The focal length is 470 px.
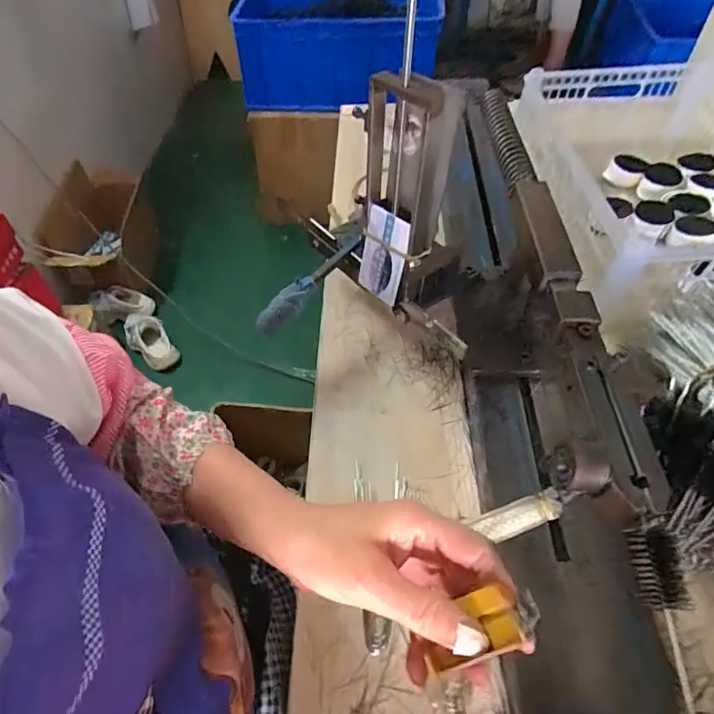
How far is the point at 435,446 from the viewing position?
47.7cm

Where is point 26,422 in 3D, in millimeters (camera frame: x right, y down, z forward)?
(-151, 30, 200)

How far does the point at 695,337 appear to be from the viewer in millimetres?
504

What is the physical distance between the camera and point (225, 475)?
0.976ft

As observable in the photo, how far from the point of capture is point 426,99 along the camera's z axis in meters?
0.353

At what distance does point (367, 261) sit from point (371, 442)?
18.3cm

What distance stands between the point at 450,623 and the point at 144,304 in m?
1.526

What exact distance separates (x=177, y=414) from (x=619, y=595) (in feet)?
1.127

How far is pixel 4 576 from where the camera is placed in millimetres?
150

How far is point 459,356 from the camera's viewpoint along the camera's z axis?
46.6 cm

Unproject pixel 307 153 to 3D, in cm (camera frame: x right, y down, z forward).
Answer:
(-18.2, -68.6, 164.3)

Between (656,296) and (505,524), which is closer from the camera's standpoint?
(505,524)

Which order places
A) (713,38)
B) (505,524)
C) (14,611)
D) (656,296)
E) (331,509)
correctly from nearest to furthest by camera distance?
(14,611) < (331,509) < (505,524) < (656,296) < (713,38)

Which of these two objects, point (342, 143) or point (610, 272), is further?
point (342, 143)

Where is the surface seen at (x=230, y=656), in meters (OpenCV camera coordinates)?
(-0.076, 0.179, 0.264)

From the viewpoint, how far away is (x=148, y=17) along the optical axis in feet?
6.229

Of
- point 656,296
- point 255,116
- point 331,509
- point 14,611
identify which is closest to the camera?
point 14,611

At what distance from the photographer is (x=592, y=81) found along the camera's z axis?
2.351ft

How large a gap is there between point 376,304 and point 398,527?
1.247ft

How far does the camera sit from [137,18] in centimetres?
189.7

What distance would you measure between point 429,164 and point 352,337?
22.9cm

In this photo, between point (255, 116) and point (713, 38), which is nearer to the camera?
point (713, 38)

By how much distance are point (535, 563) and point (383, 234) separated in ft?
1.024
